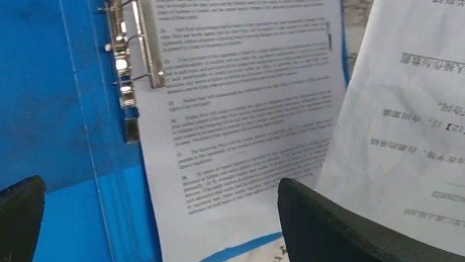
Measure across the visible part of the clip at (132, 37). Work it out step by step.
Physical span ≈ 3.1 cm
Edges: (110, 41), (157, 34)
Span in pixels = √((157 − 110)² + (41 − 34)²) = 48 px
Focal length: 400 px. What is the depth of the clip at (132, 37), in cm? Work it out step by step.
Distance from the camera = focal length × physical span ÷ span in pixels = 400 × 3.1 ÷ 48 = 25.8 cm
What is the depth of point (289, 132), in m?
0.34
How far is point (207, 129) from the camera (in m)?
0.30
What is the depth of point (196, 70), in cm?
29.6
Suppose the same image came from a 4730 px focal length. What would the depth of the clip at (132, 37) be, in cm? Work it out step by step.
Distance from the camera = focal length × physical span ÷ span in pixels = 4730 × 3.1 ÷ 48 = 305.5 cm
